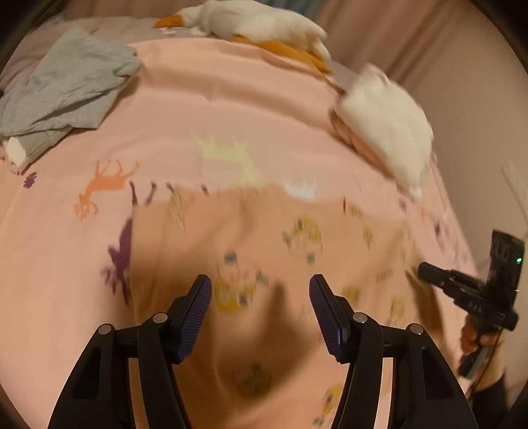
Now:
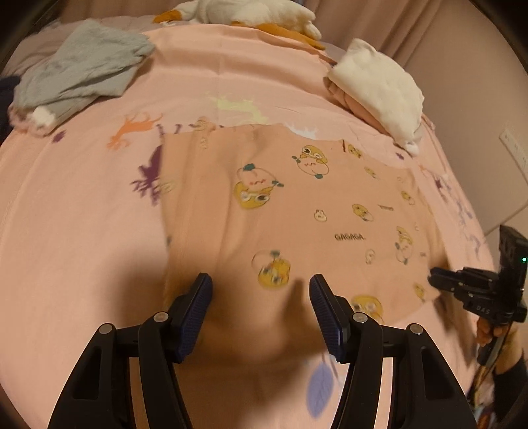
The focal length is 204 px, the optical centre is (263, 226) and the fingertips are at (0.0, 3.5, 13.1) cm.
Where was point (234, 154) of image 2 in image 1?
[216, 234]
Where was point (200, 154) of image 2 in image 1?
[175, 241]
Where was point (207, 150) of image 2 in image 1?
[183, 234]
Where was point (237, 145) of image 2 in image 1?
[220, 220]
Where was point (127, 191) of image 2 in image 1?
[97, 283]
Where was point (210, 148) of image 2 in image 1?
[187, 231]
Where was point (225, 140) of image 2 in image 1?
[207, 213]
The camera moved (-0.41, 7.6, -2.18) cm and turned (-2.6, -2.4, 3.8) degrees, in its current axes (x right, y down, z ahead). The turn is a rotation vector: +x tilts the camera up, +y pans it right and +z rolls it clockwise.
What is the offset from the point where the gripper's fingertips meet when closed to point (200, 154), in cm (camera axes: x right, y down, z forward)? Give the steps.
In image 1: (175, 241)
Lens distortion: too large to triangulate
Depth ≈ 17.4 cm
Right of the camera ≈ -5.8 cm
Down from the camera ≈ -6.6 cm
From the fingertips = (right, down, depth) - fingertips = (-5.8, -6.6, 17.4) - (0.0, 3.5, 13.1) = (-5.8, -10.1, 4.3) cm
Between the fingers? no
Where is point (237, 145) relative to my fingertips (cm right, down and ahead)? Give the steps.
In image 1: (220, 220)
Lens distortion: too large to triangulate
Depth ≈ 19.0 cm
Right of the camera ≈ -2.6 cm
Down from the camera ≈ -8.1 cm
From the fingertips = (right, down, depth) - fingertips = (-2.6, -8.1, 19.0) - (0.0, 3.5, 13.1) = (-2.6, -11.6, 5.9) cm
Between the fingers? no
